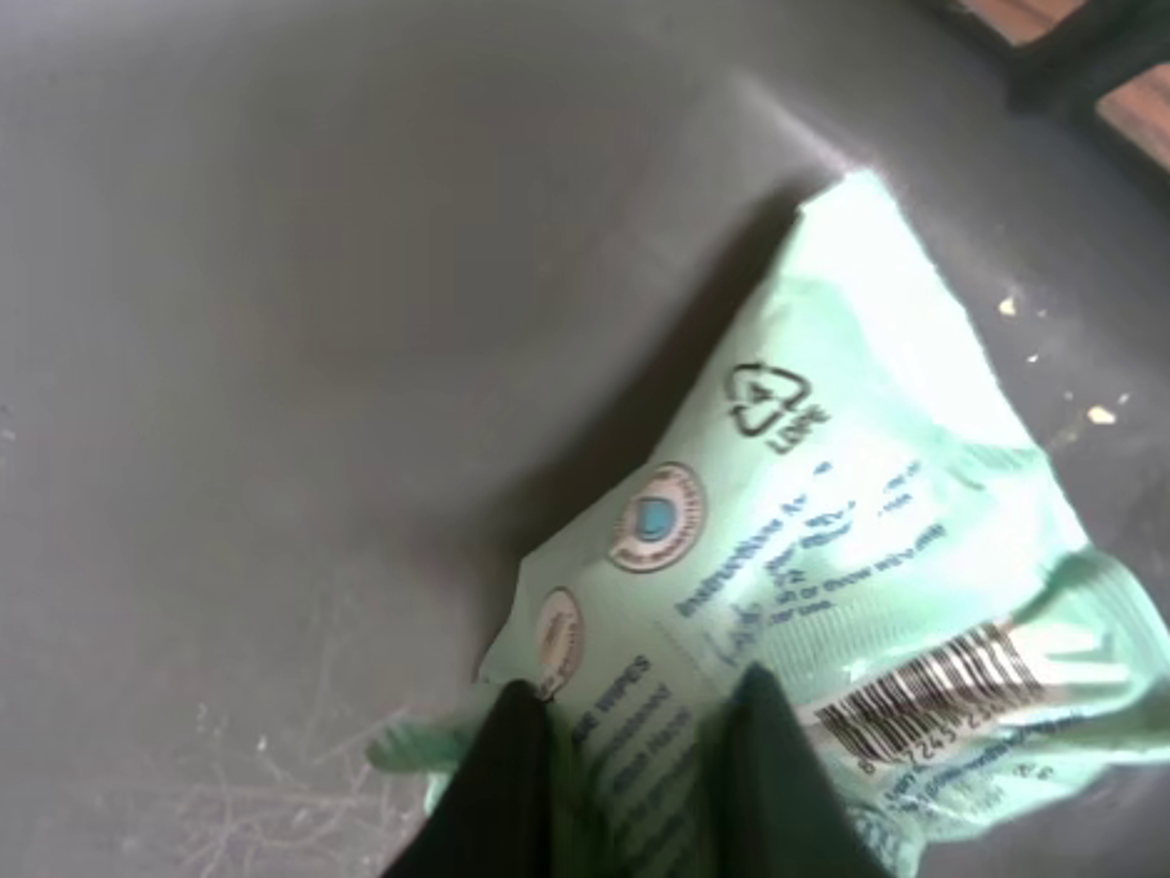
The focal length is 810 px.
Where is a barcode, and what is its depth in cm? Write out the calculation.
Location: (899, 719)
Edge pixels: (908, 661), (951, 742)
Size in pixels = sqrt((951 - 908)**2 + (742 - 661)**2) = 92 px
Actual size ~ 1.1 cm
Distance from the camera = focal length * actual size / size in pixels = 810 * 1.1 / 92 = 9.7 cm
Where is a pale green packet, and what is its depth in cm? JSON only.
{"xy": [839, 542], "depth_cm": 9.5}
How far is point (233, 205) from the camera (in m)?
0.110
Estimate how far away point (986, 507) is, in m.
0.102
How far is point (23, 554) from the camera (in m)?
0.117
